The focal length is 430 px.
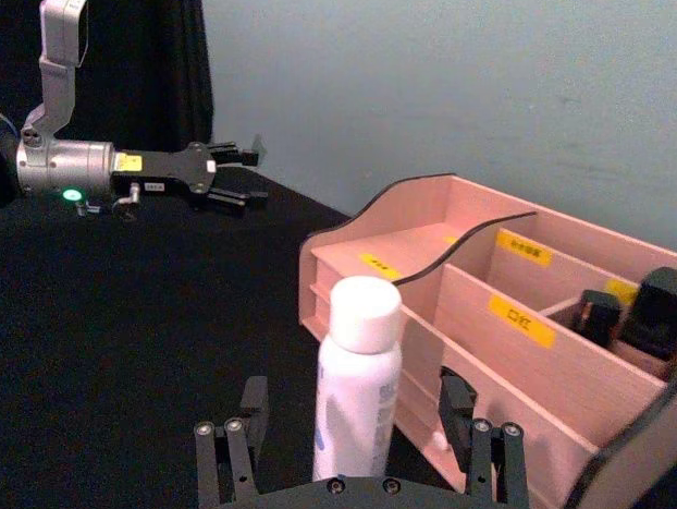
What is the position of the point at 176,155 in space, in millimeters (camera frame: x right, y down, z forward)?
(-169, -104, 446)

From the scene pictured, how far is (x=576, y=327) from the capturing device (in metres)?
0.277

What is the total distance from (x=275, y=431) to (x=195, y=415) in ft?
0.206

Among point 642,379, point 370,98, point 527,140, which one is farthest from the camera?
point 370,98

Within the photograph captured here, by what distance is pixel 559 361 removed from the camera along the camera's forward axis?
267 millimetres

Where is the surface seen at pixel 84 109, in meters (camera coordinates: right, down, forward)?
(-0.527, -0.301, 0.877)

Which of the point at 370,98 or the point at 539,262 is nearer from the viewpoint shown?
the point at 539,262

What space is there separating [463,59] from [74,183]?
43.6 centimetres

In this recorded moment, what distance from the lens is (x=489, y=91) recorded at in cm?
48.3

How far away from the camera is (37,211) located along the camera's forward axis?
0.664 metres

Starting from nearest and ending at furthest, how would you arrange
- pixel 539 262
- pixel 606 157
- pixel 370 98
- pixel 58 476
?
pixel 58 476 → pixel 539 262 → pixel 606 157 → pixel 370 98

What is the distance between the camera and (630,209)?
0.404 meters

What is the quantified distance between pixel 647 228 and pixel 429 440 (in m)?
0.288

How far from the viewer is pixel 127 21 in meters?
0.874

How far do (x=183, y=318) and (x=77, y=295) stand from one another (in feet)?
0.419

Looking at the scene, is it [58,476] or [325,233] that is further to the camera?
[325,233]

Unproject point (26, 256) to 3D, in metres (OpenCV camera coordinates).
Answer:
(-0.392, 0.003, 0.530)

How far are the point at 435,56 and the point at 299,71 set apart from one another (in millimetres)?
293

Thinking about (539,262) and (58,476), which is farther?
(539,262)

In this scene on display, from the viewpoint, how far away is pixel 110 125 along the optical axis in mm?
919

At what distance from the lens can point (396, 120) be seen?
23.59 inches

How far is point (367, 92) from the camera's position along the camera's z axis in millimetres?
631

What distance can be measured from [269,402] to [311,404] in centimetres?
3.4
